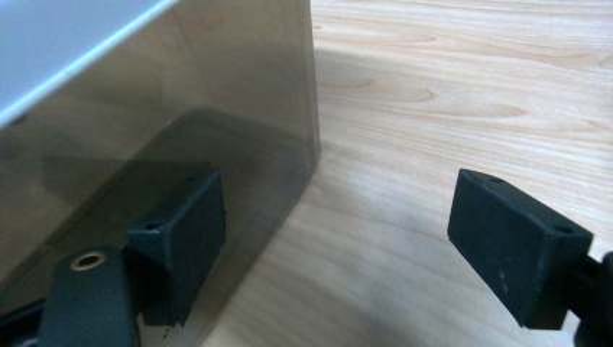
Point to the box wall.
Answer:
(181, 123)

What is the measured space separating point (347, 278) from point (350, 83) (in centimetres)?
13.8

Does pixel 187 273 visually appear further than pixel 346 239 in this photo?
No

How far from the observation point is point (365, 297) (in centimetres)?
13.4

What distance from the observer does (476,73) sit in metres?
0.20

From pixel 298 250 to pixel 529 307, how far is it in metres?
0.10

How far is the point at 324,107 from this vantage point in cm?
21.0

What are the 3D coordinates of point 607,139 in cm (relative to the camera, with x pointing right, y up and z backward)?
(15.3, 1.8, -15.7)

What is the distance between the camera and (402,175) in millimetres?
167

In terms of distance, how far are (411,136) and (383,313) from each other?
3.93 inches

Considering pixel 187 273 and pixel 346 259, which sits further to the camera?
pixel 346 259

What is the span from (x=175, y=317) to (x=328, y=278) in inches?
3.35

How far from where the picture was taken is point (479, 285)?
129mm

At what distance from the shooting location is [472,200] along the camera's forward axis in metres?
0.09

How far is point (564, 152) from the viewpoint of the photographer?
6.20 inches

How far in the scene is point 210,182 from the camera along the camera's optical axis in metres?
0.09

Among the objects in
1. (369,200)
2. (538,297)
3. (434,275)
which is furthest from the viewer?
(369,200)

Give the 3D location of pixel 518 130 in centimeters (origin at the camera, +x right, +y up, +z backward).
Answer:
(11.7, 2.4, -17.1)
